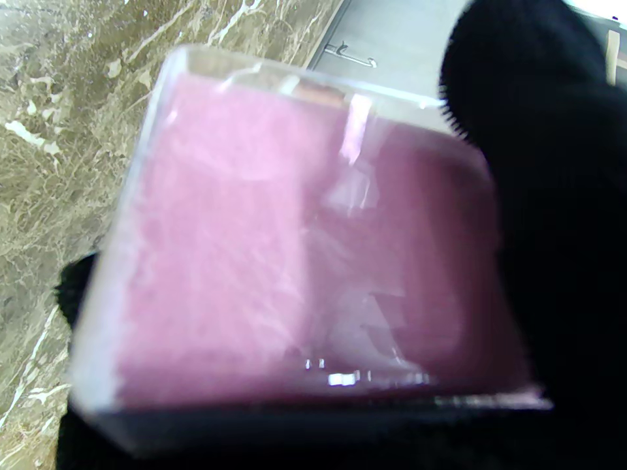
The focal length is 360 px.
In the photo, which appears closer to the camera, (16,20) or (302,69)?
(16,20)

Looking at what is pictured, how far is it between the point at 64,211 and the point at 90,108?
0.078 metres

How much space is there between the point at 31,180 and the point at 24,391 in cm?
19.6

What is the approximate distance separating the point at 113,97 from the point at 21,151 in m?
0.077

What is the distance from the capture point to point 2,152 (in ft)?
0.649

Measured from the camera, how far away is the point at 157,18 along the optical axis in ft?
0.875

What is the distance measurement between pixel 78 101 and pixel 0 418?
26.1 centimetres

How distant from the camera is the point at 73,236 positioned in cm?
28.0

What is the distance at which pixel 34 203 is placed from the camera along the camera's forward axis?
0.231m

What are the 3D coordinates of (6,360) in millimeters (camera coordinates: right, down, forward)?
(-230, 95, 265)

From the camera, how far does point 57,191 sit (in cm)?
24.6

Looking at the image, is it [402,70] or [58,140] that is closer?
[58,140]

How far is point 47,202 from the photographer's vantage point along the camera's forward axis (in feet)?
0.793

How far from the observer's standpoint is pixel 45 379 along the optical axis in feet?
1.049

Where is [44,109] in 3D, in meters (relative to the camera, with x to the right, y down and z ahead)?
(-0.160, -0.075, 0.210)

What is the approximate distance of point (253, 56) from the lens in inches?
17.61

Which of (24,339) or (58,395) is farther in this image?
(58,395)

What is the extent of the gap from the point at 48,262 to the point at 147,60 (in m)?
0.172

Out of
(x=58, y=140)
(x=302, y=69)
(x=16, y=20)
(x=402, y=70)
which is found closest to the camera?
(x=16, y=20)

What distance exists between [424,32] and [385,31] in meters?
0.091

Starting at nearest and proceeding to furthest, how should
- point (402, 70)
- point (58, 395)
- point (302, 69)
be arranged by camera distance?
point (58, 395), point (302, 69), point (402, 70)

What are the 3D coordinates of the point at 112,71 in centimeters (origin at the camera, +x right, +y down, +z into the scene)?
(-14.0, -11.4, 24.7)

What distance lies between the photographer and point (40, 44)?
19.2 cm
